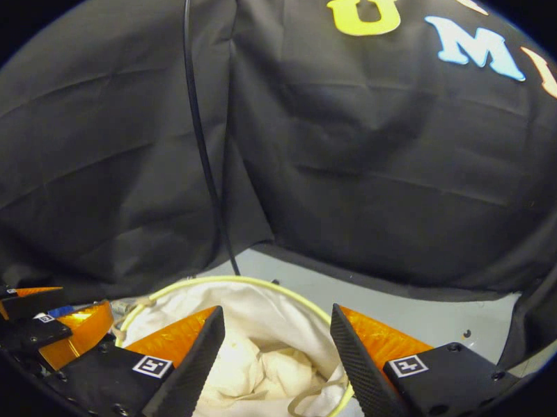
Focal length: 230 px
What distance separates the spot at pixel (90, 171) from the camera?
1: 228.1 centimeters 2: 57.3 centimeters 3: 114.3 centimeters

2

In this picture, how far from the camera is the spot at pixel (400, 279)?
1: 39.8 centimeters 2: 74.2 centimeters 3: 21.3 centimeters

2

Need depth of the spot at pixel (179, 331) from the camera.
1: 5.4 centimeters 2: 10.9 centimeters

2

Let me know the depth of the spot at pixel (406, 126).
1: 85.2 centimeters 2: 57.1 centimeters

2

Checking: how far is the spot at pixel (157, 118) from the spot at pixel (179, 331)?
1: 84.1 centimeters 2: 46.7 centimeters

1

